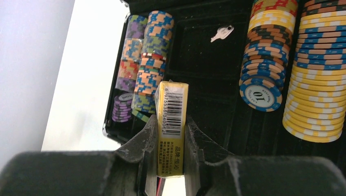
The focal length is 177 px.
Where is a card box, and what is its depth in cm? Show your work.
Pixel: (173, 110)
Opposite edges: (167, 177), (172, 81)
Apparent size = sqrt((172 - 167)**2 + (177 - 81)**2) = 96 px
Real size ~ 6.5 cm
Depth = focal length * real size / apparent size = 177 * 6.5 / 96 = 12.0 cm
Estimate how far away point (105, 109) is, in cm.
35.4
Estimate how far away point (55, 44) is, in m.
0.536
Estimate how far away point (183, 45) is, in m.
0.253
